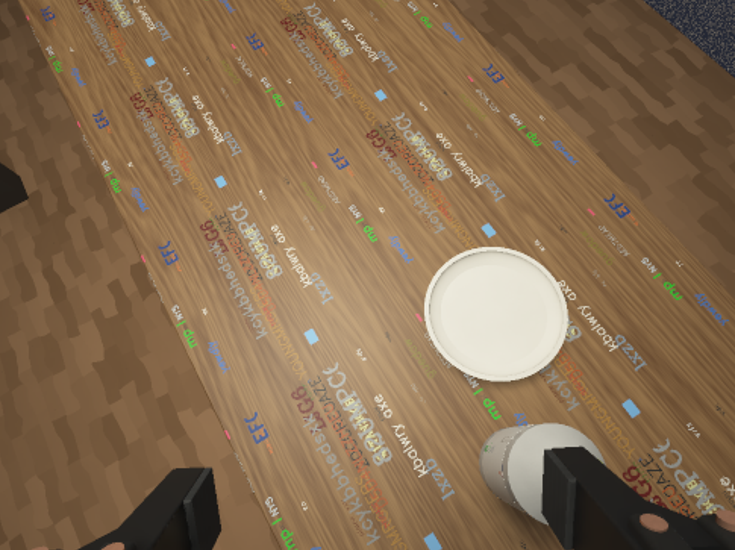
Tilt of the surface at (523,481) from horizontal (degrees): 54
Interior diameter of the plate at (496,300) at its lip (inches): 5.4
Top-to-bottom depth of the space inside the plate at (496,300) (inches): 0.3
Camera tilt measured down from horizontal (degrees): 67
